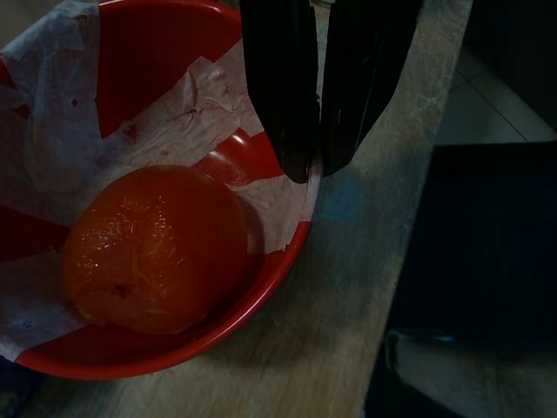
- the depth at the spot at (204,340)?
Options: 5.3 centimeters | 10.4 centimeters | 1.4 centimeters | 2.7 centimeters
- 10.4 centimeters
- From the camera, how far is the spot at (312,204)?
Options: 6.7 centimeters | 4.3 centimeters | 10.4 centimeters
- 10.4 centimeters
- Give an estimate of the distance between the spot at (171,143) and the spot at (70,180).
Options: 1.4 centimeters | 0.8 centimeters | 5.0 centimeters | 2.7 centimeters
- 5.0 centimeters
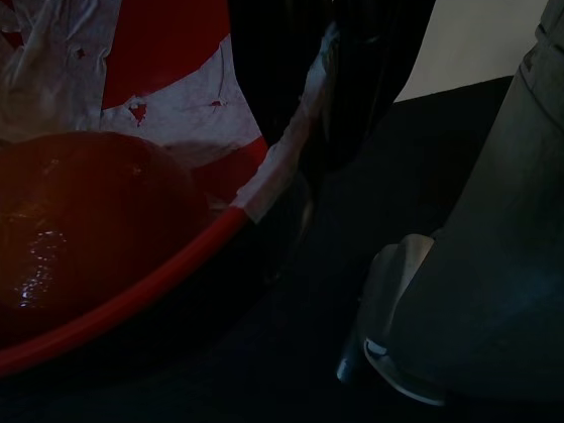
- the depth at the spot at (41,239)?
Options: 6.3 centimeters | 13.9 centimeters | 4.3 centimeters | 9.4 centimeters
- 9.4 centimeters
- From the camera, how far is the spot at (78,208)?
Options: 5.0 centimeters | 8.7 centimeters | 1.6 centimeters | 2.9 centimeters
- 8.7 centimeters
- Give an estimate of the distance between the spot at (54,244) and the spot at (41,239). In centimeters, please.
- 0.4 centimeters
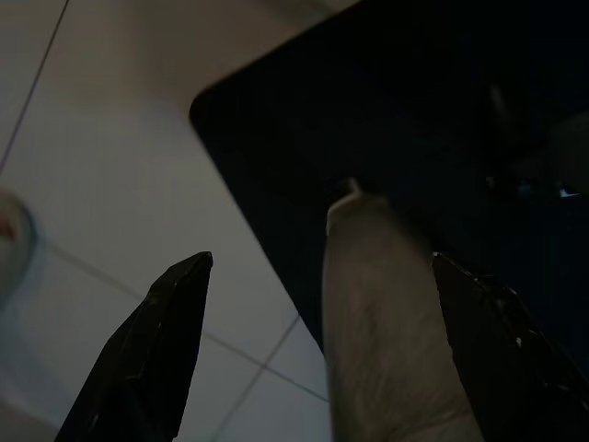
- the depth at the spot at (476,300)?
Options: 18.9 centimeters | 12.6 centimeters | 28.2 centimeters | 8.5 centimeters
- 8.5 centimeters
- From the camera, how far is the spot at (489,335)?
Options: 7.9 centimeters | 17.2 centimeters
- 7.9 centimeters
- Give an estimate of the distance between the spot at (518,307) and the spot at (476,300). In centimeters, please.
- 0.9 centimeters
